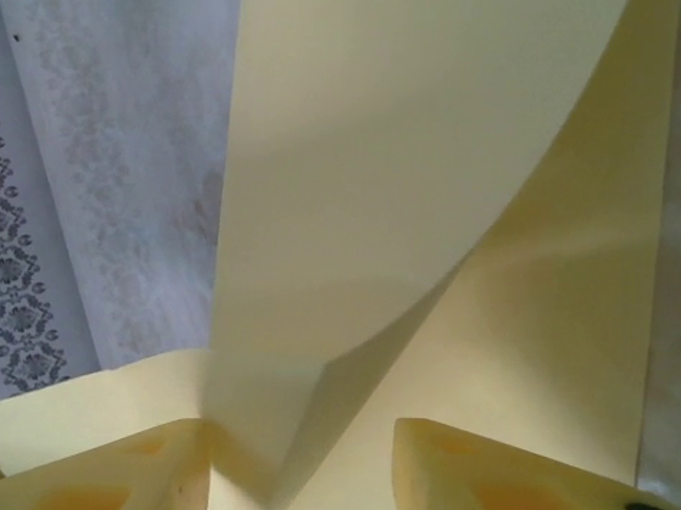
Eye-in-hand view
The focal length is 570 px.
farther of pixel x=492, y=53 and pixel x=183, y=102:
pixel x=183, y=102
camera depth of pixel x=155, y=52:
21.5 cm
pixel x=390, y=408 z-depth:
14.3 cm
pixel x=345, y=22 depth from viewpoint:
11.1 cm
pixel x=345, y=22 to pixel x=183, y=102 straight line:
11.3 cm
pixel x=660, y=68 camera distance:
7.1 cm
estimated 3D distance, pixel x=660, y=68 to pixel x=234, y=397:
7.5 cm
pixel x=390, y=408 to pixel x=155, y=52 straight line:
16.2 cm
